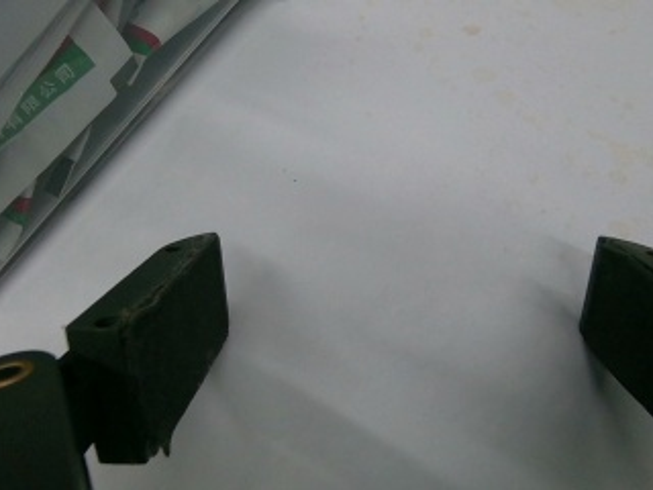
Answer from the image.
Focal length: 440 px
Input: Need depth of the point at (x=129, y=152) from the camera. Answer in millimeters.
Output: about 130 millimeters
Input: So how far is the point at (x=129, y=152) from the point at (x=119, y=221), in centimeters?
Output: about 2.2 centimeters
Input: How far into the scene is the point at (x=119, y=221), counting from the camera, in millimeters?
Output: about 120 millimeters
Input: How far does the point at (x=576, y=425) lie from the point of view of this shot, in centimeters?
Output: about 8.5 centimeters
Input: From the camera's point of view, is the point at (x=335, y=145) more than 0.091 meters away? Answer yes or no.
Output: yes
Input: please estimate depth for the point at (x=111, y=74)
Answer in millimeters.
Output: about 119 millimeters
